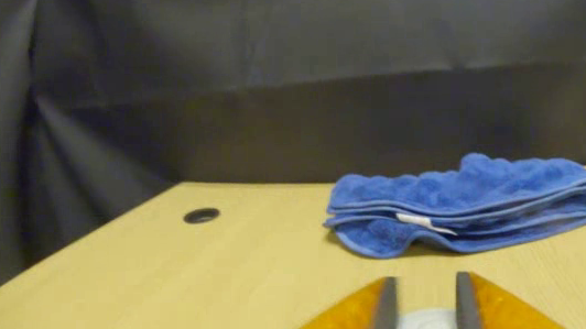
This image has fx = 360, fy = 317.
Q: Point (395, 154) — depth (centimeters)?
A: The camera sees point (395, 154) at a depth of 55.3 cm.
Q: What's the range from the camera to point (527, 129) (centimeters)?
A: Seen from the camera, point (527, 129) lies at a depth of 45.9 cm.
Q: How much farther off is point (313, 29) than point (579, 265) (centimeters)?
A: The additional distance from the camera to point (313, 29), beyond point (579, 265), is 28.4 cm.
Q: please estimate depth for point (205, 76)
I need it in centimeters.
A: The photo places point (205, 76) at a depth of 60.2 cm.
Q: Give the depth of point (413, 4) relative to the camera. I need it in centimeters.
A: In this image, the depth of point (413, 4) is roughly 45.8 cm.
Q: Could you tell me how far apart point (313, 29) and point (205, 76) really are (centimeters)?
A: A string stretched from point (313, 29) to point (205, 76) would measure 21.5 cm.
